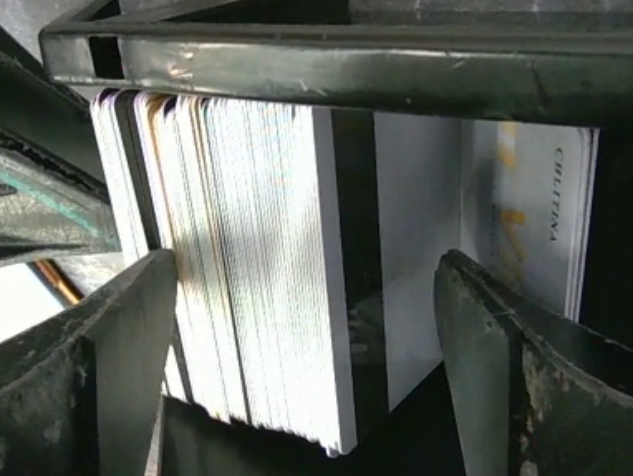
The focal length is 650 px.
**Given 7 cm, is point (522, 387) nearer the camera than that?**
no

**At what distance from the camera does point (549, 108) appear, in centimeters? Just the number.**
7.8

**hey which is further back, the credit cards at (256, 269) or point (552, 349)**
credit cards at (256, 269)

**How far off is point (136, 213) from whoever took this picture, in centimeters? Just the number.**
14.9

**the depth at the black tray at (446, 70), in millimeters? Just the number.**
81

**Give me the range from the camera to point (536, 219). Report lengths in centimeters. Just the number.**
12.5

